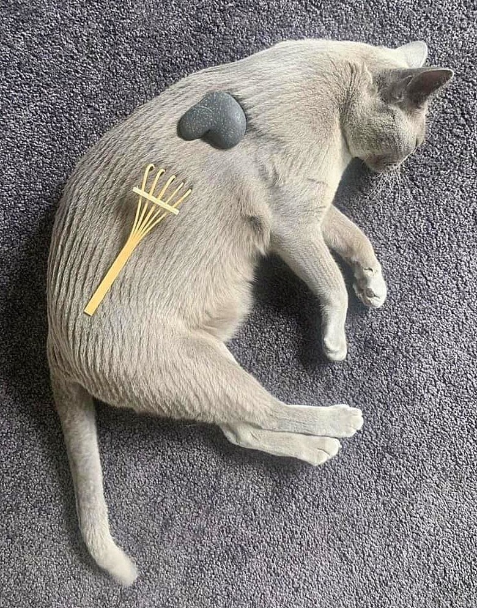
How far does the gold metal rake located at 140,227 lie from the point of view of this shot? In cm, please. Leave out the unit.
74.8
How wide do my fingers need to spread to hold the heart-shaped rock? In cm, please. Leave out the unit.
5.9
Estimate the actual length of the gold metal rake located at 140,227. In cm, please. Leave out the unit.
14.2
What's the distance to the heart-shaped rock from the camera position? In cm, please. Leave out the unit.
74.3
